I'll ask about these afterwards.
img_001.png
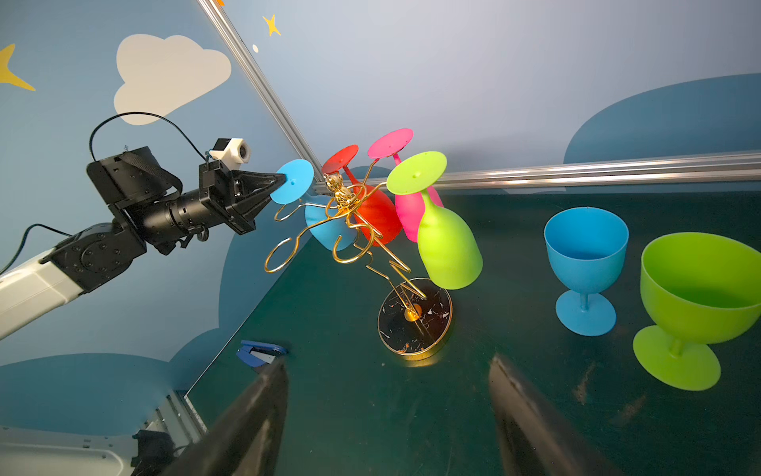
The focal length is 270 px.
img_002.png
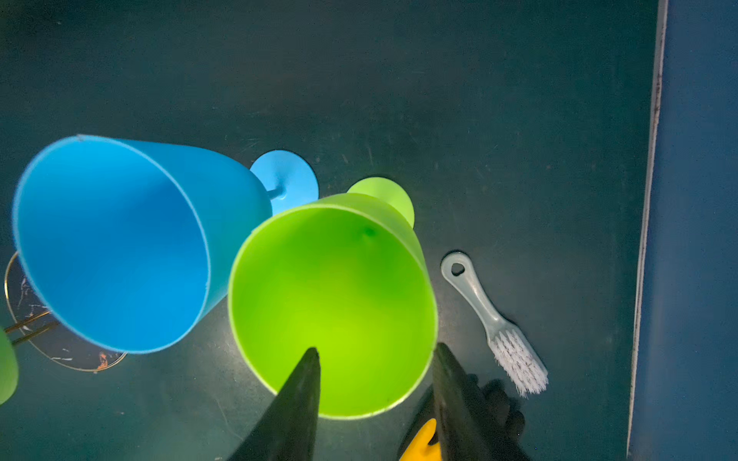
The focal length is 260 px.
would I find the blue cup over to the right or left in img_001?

Right.

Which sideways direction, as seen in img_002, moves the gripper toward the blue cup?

Left.

